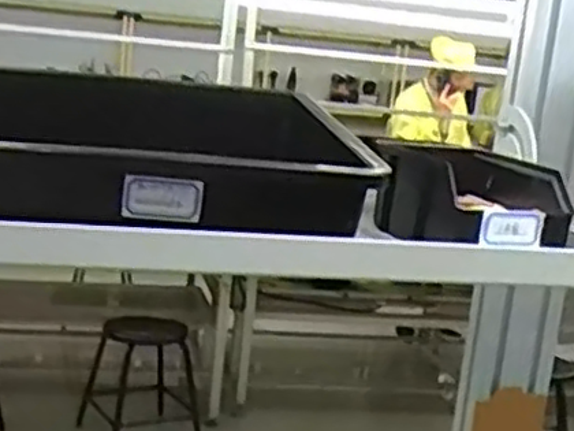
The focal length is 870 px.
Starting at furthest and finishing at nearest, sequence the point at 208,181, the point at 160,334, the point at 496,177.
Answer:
the point at 160,334, the point at 496,177, the point at 208,181

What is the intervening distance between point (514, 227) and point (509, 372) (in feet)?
0.868

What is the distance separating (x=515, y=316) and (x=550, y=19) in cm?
28.4

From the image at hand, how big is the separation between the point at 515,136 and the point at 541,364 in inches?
9.29

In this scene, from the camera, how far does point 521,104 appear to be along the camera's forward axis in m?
0.840

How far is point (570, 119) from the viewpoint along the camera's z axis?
859mm

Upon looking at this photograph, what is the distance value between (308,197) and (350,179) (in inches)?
1.27

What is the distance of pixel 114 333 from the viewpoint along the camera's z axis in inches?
111.68

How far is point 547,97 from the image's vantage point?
848 mm

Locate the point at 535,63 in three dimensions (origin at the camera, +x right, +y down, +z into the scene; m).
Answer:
(0.232, -0.142, 0.837)

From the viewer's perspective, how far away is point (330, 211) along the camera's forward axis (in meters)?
0.621

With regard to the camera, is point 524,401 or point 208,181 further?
point 524,401

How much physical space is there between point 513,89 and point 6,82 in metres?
0.480

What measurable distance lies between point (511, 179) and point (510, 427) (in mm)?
277

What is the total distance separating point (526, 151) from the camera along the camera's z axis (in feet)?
2.744

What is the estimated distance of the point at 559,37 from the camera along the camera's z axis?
0.838 meters

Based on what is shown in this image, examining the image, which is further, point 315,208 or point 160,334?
point 160,334

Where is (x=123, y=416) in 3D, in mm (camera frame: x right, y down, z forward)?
(-516, 635, 2689)

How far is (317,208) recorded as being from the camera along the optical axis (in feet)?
2.042

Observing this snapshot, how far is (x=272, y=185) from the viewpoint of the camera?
607 mm

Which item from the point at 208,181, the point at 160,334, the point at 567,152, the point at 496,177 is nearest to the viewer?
the point at 208,181

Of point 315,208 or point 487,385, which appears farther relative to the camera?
point 487,385

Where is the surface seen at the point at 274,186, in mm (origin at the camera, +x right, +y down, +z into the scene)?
(-9, -20, 607)
